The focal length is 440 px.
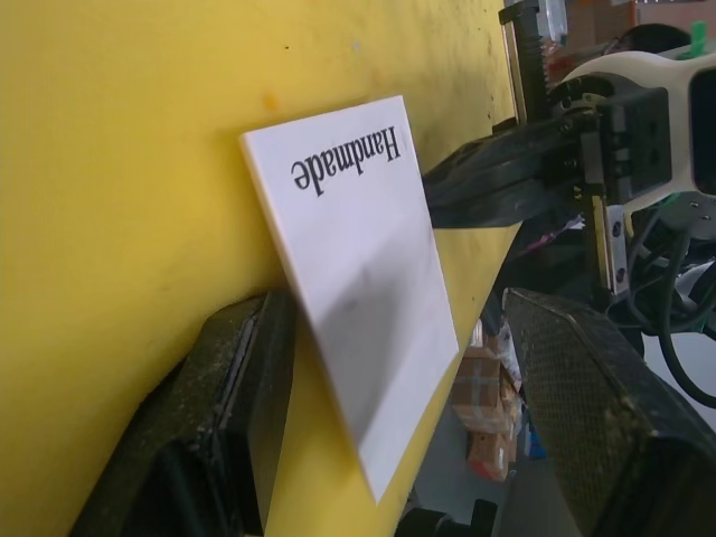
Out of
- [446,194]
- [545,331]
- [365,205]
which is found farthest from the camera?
[446,194]

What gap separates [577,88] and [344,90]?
4.34 inches

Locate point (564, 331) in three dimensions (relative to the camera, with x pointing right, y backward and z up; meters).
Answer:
(0.034, -0.074, -0.010)

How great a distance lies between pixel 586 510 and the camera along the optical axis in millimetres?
67

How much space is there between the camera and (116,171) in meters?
0.07

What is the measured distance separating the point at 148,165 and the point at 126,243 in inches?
0.53

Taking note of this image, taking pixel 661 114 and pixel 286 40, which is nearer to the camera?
pixel 286 40

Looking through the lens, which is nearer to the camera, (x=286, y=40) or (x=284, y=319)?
(x=284, y=319)

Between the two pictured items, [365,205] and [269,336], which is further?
[365,205]

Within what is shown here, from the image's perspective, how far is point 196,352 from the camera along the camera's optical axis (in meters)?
0.07

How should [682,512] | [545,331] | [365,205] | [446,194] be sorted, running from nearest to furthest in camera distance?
[682,512] < [545,331] < [365,205] < [446,194]

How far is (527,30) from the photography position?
6.95 inches

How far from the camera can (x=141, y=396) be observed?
71mm

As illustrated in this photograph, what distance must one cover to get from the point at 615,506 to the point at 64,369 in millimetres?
80

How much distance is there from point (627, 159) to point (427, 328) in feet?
0.31

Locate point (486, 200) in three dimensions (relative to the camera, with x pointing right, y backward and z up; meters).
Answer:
(0.041, -0.146, 0.023)

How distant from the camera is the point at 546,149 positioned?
0.504 feet

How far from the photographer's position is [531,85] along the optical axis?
7.12 inches

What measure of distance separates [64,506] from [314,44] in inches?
4.32

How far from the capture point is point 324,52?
0.12 metres

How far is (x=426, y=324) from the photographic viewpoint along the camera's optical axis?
5.29 inches

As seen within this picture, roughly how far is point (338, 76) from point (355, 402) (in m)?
0.09

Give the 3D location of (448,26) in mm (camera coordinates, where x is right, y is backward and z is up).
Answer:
(42, -211, 119)
